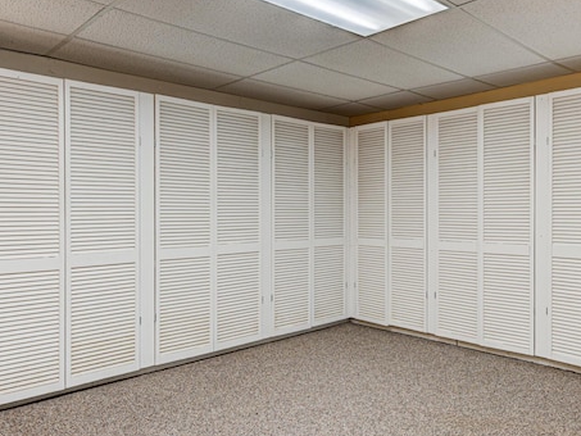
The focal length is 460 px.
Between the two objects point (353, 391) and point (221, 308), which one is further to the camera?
point (221, 308)

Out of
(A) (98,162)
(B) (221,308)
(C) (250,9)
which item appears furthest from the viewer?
(B) (221,308)

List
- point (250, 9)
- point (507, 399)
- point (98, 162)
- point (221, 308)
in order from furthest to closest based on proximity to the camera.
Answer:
1. point (221, 308)
2. point (98, 162)
3. point (507, 399)
4. point (250, 9)

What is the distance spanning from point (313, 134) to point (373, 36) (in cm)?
215

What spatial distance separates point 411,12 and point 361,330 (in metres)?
3.47

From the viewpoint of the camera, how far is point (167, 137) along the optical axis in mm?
4029

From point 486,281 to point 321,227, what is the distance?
1853 mm

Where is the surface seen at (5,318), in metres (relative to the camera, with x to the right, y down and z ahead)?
(-1.86, 0.66, 3.29)

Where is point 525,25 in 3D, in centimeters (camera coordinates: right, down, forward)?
(143, -118, 269)

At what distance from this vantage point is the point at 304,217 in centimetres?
500

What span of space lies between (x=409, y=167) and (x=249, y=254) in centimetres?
186

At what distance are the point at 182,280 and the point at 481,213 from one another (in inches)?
107

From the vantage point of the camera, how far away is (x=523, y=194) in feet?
12.4

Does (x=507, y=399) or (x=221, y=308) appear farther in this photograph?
(x=221, y=308)

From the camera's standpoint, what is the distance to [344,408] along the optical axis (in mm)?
3081

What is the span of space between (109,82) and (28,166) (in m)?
0.99

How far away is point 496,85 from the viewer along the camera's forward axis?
13.4ft

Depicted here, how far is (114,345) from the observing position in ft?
12.3

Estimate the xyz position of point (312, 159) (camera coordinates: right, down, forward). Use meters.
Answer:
(0.25, -0.63, 5.05)

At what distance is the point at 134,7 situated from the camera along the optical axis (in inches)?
105

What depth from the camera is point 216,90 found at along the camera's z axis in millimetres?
4543

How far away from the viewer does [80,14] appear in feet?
9.17

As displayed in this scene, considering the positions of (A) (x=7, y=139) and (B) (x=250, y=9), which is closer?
(B) (x=250, y=9)
